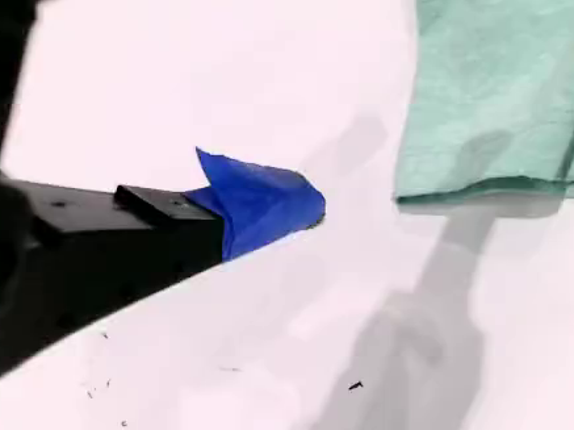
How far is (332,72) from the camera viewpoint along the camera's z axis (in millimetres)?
194

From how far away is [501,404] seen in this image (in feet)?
0.421

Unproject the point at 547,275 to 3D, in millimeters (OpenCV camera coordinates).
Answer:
(61, 16, 126)

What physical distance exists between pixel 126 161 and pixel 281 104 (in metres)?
0.102

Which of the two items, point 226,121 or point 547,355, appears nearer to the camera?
point 547,355

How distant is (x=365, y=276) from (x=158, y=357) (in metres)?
0.103

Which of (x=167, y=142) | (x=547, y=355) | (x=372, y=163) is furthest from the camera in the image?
(x=167, y=142)

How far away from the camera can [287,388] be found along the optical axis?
179 mm

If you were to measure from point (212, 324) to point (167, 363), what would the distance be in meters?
0.028

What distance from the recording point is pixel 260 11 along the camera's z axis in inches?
9.07

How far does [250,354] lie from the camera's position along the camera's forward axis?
193mm

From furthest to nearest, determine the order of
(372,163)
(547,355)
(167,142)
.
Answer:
(167,142) > (372,163) > (547,355)

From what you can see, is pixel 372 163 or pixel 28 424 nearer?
pixel 372 163

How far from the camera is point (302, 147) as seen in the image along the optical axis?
0.645 feet

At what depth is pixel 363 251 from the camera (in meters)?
0.168

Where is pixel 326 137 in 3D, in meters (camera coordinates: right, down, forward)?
(0.013, -0.029, 0.189)

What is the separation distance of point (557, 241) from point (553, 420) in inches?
1.73

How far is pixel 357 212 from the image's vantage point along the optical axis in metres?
0.172

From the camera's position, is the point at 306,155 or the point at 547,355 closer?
the point at 547,355

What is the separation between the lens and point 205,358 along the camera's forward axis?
8.20 inches

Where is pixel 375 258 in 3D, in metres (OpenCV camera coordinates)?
(0.026, 0.014, 0.164)

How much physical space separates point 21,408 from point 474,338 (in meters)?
0.237
